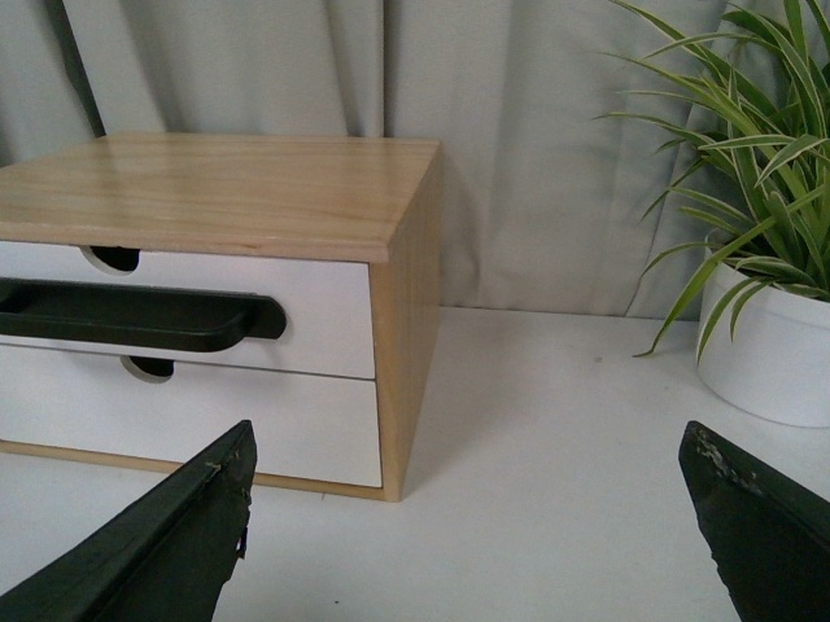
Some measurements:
* **the drawer at <324, 305> distance to camera:** 29.9 centimeters.
* **the drawer at <324, 305> L/R:** Left.
